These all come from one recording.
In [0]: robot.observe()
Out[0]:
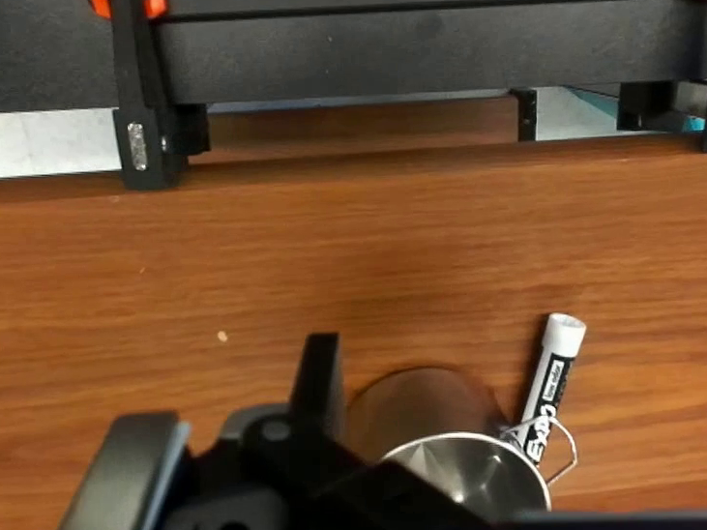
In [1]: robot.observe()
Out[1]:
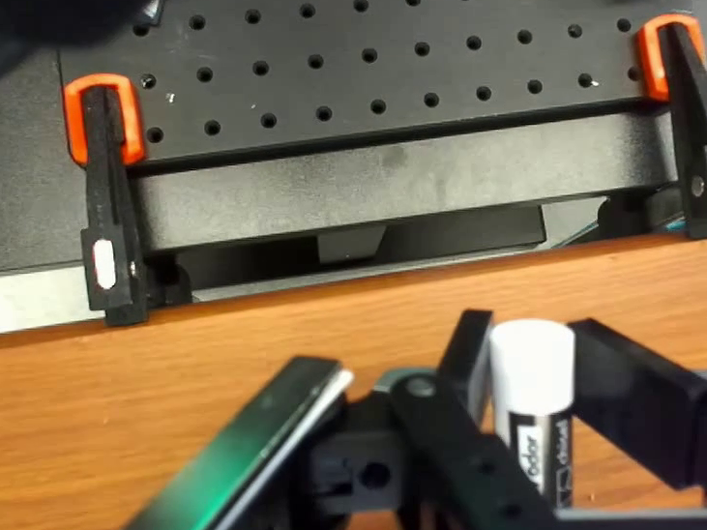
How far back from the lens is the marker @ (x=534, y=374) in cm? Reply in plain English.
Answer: The depth is 14.5 cm.
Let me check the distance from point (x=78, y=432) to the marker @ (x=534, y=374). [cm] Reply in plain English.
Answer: My estimate is 21.9 cm.
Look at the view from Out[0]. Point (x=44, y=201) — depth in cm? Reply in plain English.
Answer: Looks like 32.0 cm.
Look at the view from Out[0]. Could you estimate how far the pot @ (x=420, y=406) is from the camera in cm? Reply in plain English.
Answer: Somewhere near 32.2 cm.
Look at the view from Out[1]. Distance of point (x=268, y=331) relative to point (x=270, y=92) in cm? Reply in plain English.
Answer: It's about 11.0 cm.
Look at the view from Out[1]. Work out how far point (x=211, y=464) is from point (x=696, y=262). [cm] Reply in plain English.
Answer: I'd say 27.9 cm.
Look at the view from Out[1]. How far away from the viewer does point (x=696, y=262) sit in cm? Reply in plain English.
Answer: Around 31.6 cm.
